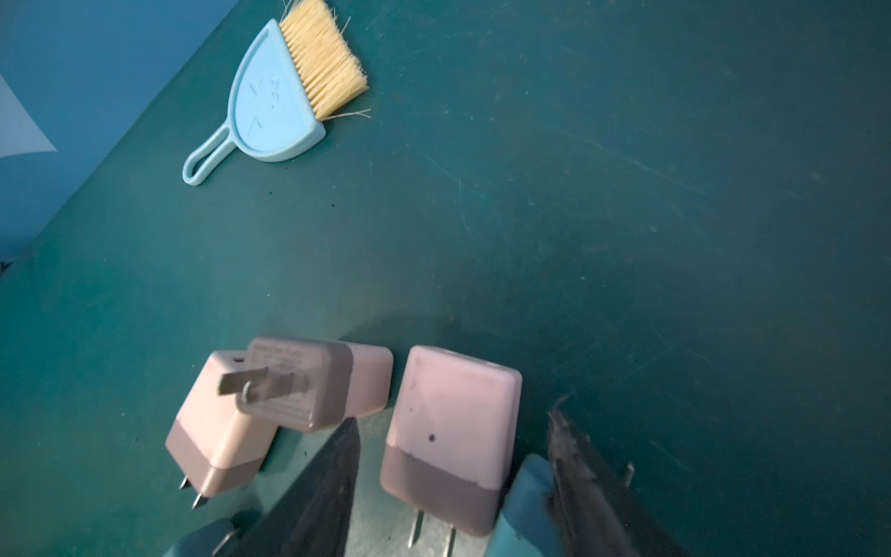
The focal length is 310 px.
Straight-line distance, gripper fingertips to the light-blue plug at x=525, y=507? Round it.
3 centimeters

